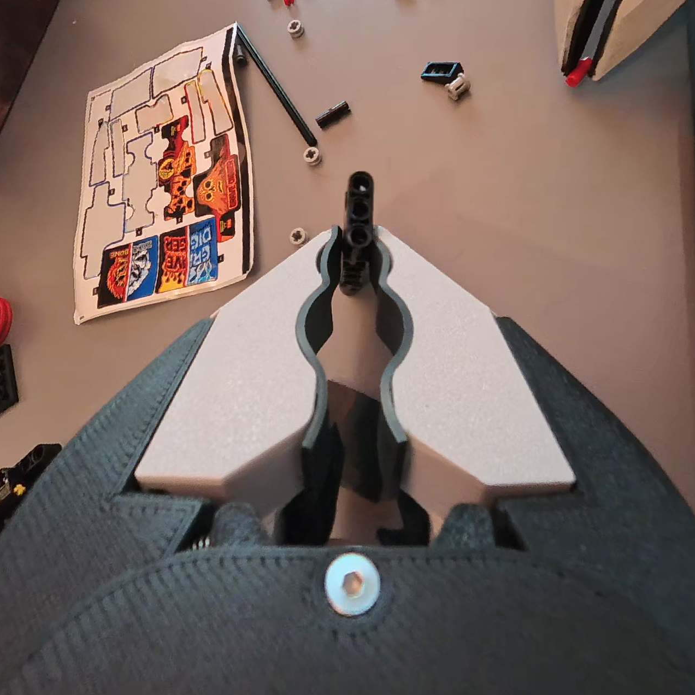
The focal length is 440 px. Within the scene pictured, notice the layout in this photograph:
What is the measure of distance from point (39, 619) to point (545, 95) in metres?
0.196

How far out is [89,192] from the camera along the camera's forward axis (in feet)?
0.762

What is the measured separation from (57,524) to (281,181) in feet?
0.532

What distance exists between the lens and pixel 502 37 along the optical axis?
0.163 m

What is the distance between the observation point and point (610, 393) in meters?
0.139

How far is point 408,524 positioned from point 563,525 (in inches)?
3.95

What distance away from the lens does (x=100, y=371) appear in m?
0.212

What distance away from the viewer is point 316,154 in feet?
0.599

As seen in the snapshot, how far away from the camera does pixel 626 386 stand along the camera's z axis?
0.138 metres

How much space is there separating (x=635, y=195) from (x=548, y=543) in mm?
133

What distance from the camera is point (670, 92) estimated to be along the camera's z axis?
0.459ft

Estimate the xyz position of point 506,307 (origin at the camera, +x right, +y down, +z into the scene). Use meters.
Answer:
(0.056, -0.015, 0.152)

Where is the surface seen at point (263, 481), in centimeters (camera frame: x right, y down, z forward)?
(-1.3, 1.9, 7.1)

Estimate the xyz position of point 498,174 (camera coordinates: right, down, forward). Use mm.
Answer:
(58, -67, 158)

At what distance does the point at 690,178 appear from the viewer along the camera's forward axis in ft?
0.446

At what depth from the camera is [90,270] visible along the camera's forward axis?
0.725ft
